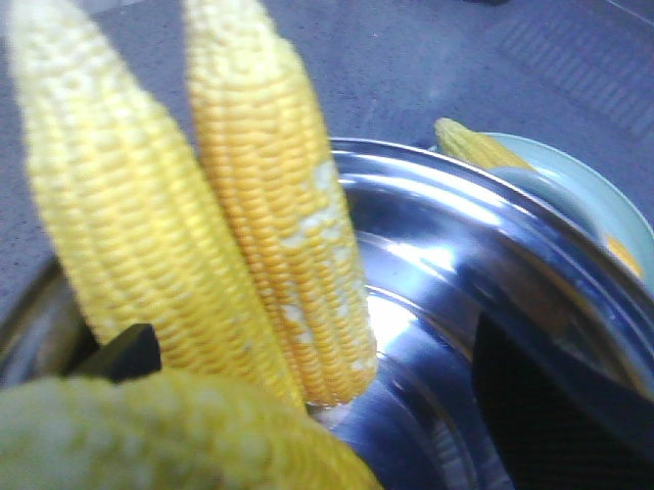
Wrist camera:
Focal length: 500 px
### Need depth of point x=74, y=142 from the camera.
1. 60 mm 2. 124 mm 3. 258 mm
2. 124 mm

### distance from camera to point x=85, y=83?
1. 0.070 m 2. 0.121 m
2. 0.121 m

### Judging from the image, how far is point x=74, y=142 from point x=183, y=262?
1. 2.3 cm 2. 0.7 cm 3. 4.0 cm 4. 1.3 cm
3. 4.0 cm

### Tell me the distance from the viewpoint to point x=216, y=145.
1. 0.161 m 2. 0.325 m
1. 0.161 m

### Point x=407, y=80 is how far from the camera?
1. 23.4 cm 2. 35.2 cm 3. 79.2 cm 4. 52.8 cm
4. 52.8 cm

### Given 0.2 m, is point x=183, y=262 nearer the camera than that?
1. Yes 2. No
1. Yes

